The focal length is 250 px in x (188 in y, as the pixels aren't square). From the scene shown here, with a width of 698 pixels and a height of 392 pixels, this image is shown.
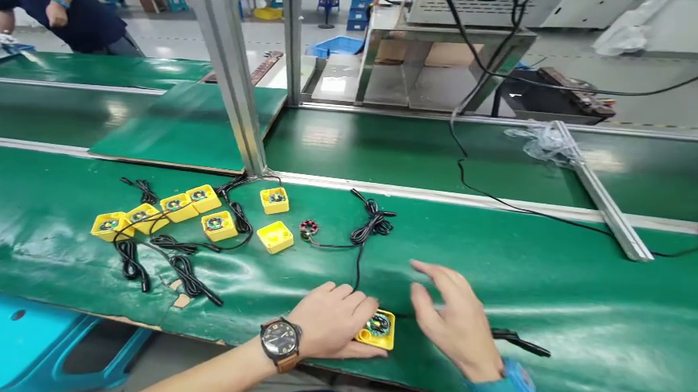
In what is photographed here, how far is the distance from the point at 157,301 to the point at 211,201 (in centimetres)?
23.7

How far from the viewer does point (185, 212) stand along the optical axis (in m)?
0.472

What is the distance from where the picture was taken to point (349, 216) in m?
0.555

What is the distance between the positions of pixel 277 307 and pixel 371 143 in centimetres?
66.0

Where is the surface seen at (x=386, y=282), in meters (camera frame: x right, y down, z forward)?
(0.058, 0.194, 0.494)

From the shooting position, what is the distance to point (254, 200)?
21.47 inches

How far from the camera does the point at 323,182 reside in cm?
61.0

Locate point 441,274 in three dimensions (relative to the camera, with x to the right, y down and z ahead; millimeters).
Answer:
(115, 133, 389)

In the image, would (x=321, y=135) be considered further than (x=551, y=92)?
No

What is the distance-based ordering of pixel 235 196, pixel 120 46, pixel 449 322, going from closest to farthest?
1. pixel 449 322
2. pixel 235 196
3. pixel 120 46

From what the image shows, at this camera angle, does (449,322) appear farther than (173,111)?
No

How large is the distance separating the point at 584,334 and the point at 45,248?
3.145ft

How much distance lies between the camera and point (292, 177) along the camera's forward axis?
0.622 meters

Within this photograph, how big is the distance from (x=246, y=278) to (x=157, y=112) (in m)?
0.749

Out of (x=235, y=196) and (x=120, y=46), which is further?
(x=120, y=46)

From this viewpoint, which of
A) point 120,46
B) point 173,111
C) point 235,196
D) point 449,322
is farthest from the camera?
point 120,46

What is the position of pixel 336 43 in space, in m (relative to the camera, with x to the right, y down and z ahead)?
(-0.069, -1.374, 1.545)

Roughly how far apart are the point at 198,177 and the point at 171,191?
0.074 metres

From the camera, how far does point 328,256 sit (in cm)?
49.3

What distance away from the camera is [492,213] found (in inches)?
24.96

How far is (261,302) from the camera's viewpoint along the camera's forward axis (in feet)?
1.376

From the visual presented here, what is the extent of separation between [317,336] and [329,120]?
750mm

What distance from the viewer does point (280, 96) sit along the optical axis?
2.632 ft
